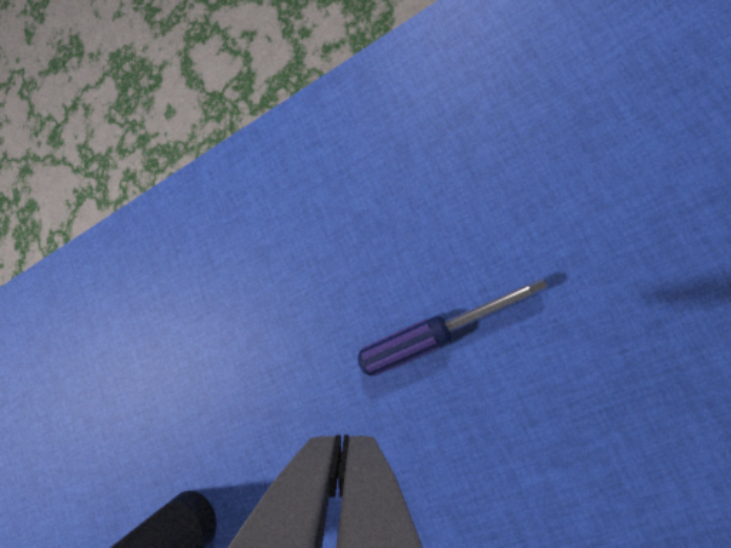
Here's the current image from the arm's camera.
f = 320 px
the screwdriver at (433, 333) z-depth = 198 millimetres
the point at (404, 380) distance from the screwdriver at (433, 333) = 45 millimetres
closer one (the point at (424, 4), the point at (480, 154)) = the point at (480, 154)
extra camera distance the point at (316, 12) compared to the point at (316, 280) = 1020 millimetres
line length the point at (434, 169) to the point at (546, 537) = 243 millimetres
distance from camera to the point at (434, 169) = 220 millimetres
